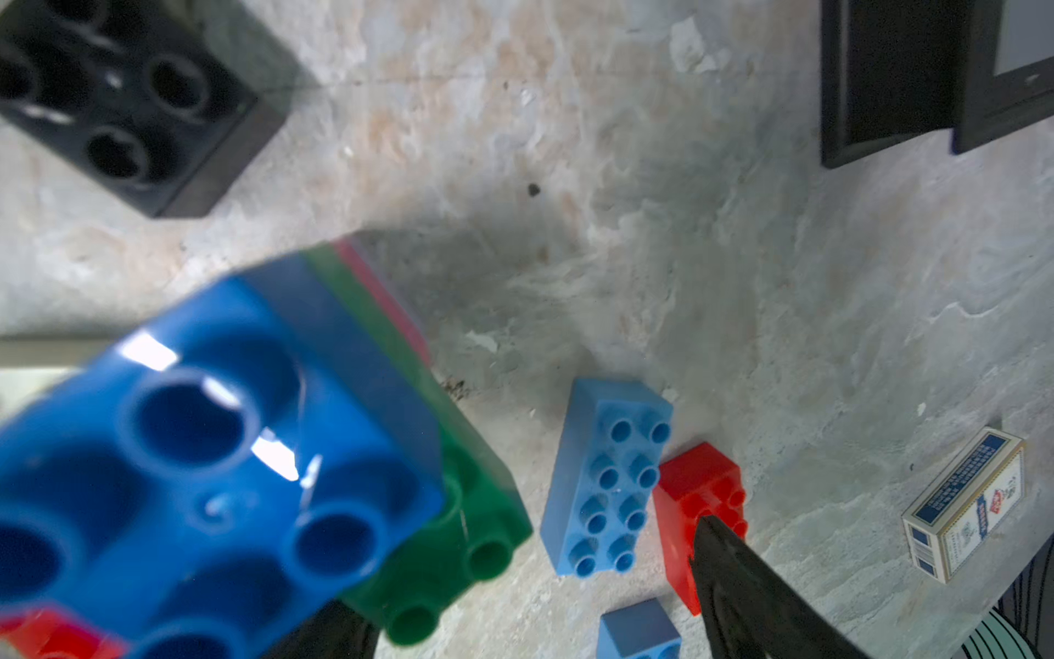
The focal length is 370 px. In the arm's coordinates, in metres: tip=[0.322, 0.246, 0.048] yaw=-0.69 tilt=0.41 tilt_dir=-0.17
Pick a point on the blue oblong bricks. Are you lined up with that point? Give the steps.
Blue oblong bricks: pixel (610, 480)
Spot straight below the gripper: (499, 446)
Error right in the image: about 0.033 m
Error up in the image: about -0.007 m
Image right, in the arm's axes = (cos(yaw), sin(yaw)) = (cos(-0.69), sin(-0.69)) = (0.771, -0.637)
Image up, in the arm's axes = (-sin(yaw), cos(yaw)) = (0.637, 0.771)
Move = error right * image right + error up * image up = 0.033 * (0.771, -0.637) + (-0.007) * (0.637, 0.771) = (0.021, -0.026) m
Target = tip + move = (0.322, 0.246) + (0.021, -0.026) = (0.343, 0.220) m
Length of the move = sqrt(0.021^2 + (-0.026)^2) = 0.033 m
Lined up (within 0.02 m)? 0.033 >= 0.02, so no
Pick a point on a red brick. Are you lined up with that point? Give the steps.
Red brick: pixel (699, 497)
Spot straight below the gripper: (499, 446)
Error right in the image: about 0.075 m
Error up in the image: about -0.026 m
Image right, in the arm's axes = (cos(yaw), sin(yaw)) = (cos(-0.69), sin(-0.69)) = (0.771, -0.637)
Image up, in the arm's axes = (-sin(yaw), cos(yaw)) = (0.637, 0.771)
Move = error right * image right + error up * image up = 0.075 * (0.771, -0.637) + (-0.026) * (0.637, 0.771) = (0.041, -0.068) m
Target = tip + move = (0.322, 0.246) + (0.041, -0.068) = (0.363, 0.178) m
Length of the move = sqrt(0.041^2 + (-0.068)^2) = 0.079 m
Lined up (within 0.02 m)? 0.079 >= 0.02, so no
